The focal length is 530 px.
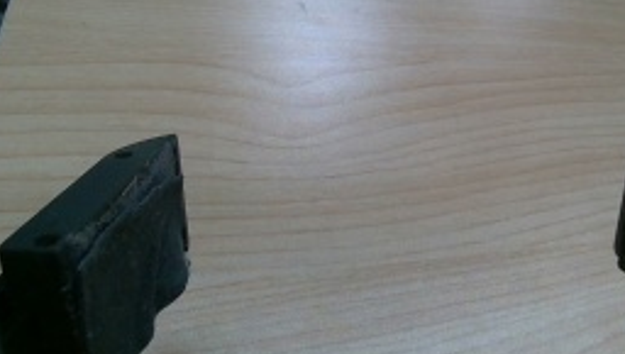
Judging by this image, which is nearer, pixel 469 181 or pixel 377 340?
pixel 377 340

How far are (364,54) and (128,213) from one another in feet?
0.469

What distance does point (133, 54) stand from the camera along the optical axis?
179mm

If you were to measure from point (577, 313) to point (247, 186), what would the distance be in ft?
0.316

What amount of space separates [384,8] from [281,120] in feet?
0.290

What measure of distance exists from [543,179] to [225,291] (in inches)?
4.29

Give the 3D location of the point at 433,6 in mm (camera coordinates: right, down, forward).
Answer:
(55, -78, 235)

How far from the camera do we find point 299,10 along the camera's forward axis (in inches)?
8.41

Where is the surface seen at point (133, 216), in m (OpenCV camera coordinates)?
(-0.025, 0.005, 0.077)

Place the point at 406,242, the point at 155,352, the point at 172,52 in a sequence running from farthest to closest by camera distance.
the point at 172,52, the point at 406,242, the point at 155,352

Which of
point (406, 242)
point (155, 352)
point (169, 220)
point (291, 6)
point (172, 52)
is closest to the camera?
point (169, 220)

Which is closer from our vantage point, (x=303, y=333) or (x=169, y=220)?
(x=169, y=220)

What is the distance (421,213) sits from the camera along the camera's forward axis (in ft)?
0.504

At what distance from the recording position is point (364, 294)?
13.4cm

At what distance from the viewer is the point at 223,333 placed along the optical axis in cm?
12.2

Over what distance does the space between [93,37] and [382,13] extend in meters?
0.114

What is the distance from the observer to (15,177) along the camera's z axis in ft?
0.463

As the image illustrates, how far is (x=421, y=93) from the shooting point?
190 mm

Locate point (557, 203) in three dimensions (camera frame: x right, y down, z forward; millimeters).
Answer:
(79, 9, 165)

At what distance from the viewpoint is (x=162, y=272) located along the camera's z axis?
3.47 inches

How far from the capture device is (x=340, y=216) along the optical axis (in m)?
0.149

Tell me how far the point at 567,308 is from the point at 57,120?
151 millimetres

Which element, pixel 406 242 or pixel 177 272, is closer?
pixel 177 272
